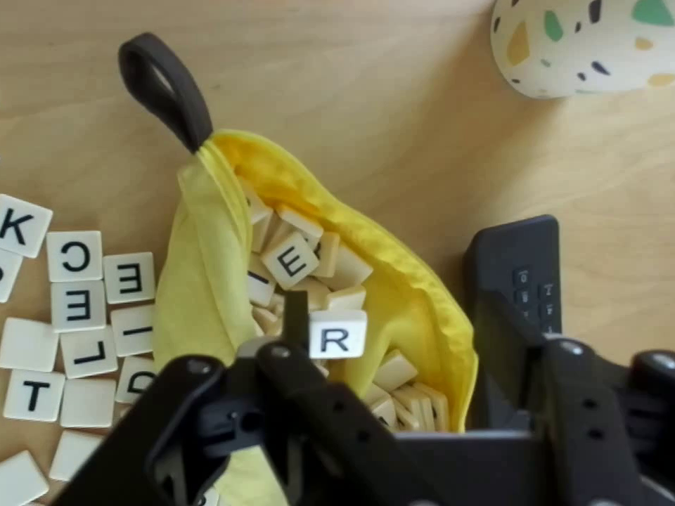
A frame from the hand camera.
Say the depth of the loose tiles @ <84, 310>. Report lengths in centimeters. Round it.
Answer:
19
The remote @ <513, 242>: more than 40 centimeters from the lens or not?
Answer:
no
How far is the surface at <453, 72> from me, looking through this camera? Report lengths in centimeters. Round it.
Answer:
24
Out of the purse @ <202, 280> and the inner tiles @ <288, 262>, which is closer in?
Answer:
purse
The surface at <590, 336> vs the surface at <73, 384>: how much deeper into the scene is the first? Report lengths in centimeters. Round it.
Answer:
10
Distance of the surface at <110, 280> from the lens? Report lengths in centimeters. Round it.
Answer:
19
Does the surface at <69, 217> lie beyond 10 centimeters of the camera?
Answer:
yes
